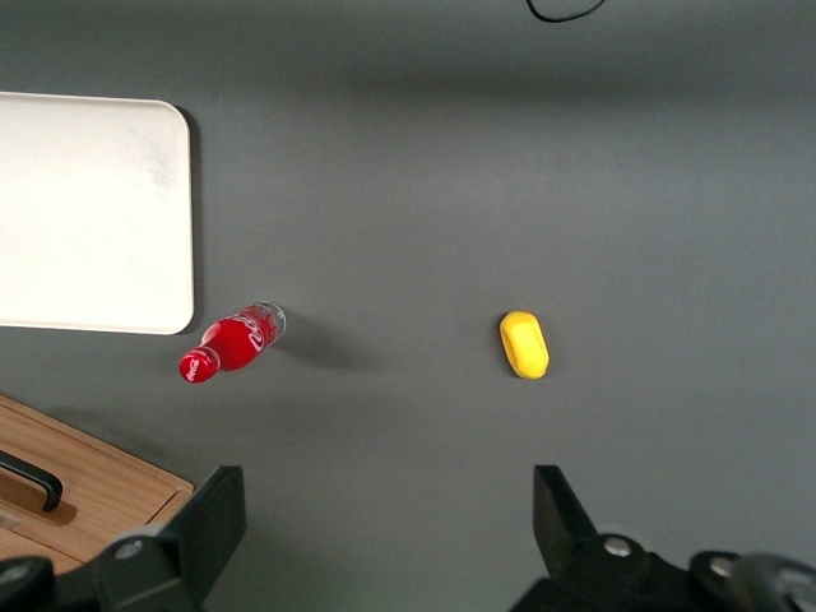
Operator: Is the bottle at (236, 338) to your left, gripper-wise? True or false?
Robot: true
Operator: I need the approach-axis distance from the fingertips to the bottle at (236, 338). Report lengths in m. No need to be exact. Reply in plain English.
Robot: Estimated 0.31 metres.
